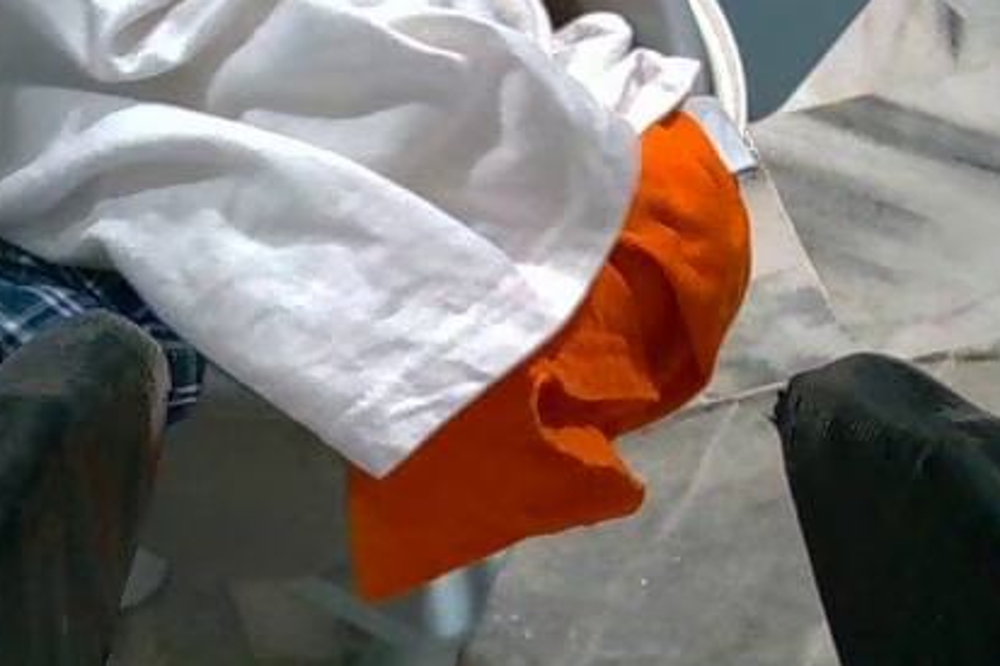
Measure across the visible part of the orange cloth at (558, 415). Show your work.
Physical size ~ 16.3 cm
Edges: (407, 589), (743, 204)
Size in the image = sqrt((743 - 407)**2 + (589 - 204)**2) = 511 px
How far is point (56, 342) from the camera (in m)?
0.092
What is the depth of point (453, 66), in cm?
25.0
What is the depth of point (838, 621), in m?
0.093
